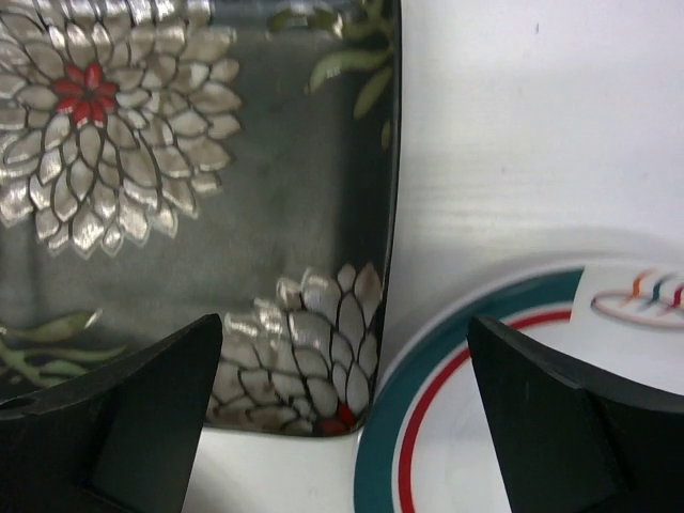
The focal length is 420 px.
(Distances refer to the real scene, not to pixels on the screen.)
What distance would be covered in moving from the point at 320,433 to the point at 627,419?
5.00 inches

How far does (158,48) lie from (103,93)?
32 mm

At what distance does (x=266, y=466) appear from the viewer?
0.196 m

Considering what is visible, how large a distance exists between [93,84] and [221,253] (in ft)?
0.304

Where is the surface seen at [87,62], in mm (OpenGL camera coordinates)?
(-113, 85, -180)

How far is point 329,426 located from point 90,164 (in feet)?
0.519

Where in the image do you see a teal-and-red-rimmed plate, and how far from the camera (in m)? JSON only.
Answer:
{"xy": [444, 429], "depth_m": 0.183}

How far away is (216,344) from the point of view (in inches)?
5.70

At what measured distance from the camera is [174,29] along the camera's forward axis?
0.584 ft

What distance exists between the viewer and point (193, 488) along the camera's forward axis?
0.657 ft

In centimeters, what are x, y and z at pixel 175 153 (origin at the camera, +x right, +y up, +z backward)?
(-7.6, 4.7, -18.6)

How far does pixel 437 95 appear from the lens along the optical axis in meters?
0.178

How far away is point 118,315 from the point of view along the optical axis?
196 mm

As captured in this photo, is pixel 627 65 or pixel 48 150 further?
pixel 48 150

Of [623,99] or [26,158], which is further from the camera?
[26,158]

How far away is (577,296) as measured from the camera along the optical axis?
17.0cm

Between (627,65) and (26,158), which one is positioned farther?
(26,158)

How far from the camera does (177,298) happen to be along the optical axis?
7.54 inches
